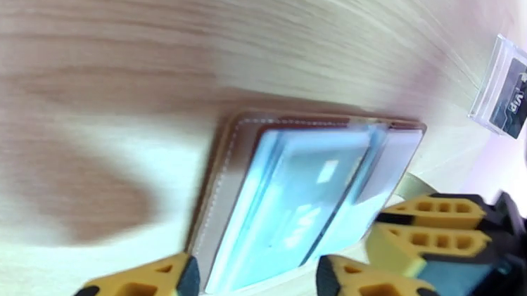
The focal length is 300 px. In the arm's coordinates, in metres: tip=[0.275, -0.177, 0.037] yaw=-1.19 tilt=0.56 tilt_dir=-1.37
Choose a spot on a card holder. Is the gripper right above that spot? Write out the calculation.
Card holder: at (283, 170)
Where the gripper would land: (227, 224)
Gap right in the image ≈ 0.022 m
Gap up in the image ≈ 0.019 m
Image right, in the arm's axes = (cos(yaw), sin(yaw)) = (cos(-1.19), sin(-1.19)) = (0.372, -0.928)
Image up, in the arm's axes = (-sin(yaw), cos(yaw)) = (0.928, 0.372)
Move = gap right × image right + gap up × image up = 0.022 × (0.372, -0.928) + 0.019 × (0.928, 0.372) = (0.026, -0.013) m
Target = tip + move = (0.275, -0.177) + (0.026, -0.013) = (0.301, -0.190) m
Distance to move = √(0.026² + (-0.013)²) = 0.029 m
Lined up (within 0.02 m)? 0.029 ≥ 0.02, so no
